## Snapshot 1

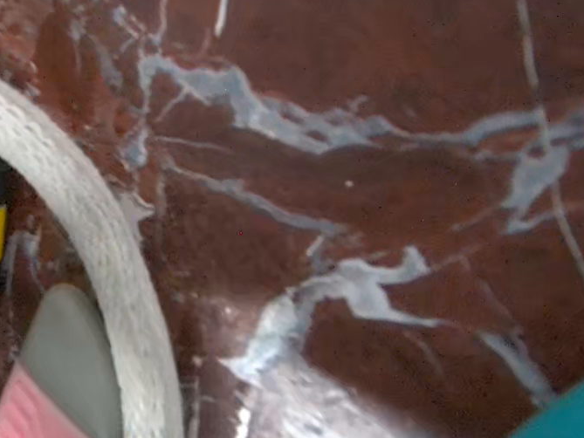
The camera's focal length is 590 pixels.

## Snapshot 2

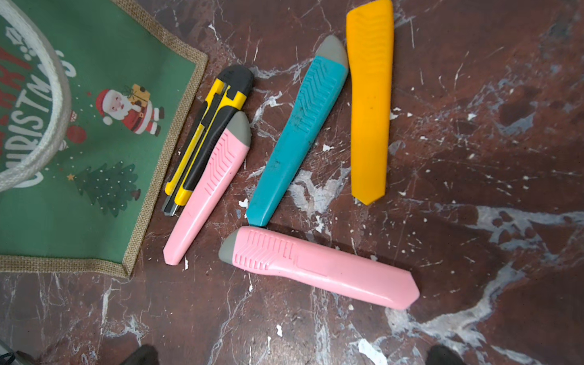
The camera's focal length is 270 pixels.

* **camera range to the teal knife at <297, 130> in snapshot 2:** 22 centimetres
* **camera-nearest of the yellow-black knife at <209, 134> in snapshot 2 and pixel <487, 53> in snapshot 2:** Pixel <487, 53> in snapshot 2
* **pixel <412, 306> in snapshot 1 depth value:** 12 centimetres
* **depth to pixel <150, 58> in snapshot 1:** 12 centimetres
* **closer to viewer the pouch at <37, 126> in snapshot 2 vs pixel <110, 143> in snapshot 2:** The pouch at <37, 126> in snapshot 2
